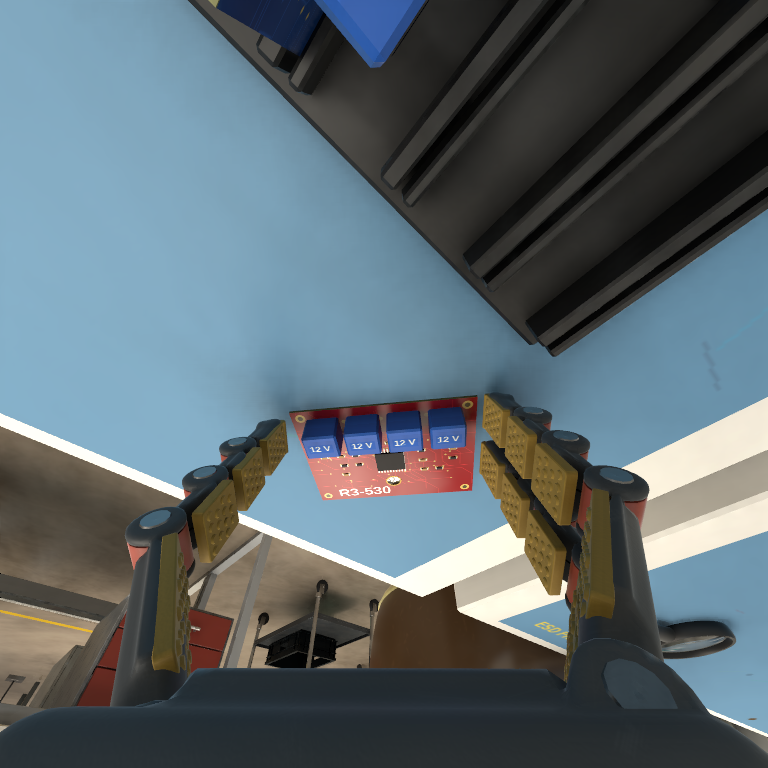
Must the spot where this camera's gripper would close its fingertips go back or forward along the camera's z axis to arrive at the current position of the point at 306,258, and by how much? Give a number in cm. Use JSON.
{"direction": "back", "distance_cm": 3.1}

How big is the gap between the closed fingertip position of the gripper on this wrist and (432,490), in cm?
7.7

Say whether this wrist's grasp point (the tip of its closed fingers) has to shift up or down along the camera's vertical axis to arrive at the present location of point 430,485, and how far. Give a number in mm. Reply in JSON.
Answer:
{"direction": "down", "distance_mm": 36}

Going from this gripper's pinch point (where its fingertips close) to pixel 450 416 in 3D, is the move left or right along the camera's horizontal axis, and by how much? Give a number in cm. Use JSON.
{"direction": "right", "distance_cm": 3.4}

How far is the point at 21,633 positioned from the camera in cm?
286.1

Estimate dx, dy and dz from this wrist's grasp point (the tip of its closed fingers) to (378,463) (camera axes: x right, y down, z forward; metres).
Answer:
(-0.003, 0.018, 0.039)

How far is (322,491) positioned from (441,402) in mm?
105

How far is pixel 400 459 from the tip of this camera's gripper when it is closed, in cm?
4.1

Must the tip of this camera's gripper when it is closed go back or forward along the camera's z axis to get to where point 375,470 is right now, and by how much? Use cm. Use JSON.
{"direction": "forward", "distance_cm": 4.6}

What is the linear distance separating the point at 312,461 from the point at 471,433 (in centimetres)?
9.6

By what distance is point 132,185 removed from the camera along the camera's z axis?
120 millimetres

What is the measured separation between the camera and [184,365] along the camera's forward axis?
0.167m

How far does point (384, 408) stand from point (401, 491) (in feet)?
0.241

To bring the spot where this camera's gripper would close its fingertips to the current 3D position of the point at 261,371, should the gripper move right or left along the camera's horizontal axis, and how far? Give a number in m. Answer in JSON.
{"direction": "left", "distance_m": 0.060}

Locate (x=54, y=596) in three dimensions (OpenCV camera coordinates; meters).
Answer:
(-1.533, 0.989, 1.590)

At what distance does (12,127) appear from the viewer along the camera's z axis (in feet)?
0.363

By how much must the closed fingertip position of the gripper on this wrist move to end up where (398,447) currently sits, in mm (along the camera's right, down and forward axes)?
(8, 3, 10)

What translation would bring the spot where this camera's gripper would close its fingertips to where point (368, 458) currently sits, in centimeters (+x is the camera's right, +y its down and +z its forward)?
(-0.9, 1.5, 3.9)

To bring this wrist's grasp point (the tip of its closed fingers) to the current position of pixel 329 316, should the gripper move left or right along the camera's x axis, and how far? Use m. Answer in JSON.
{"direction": "left", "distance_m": 0.024}

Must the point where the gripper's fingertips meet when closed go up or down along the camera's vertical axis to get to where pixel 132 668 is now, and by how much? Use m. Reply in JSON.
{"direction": "down", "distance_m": 0.022}
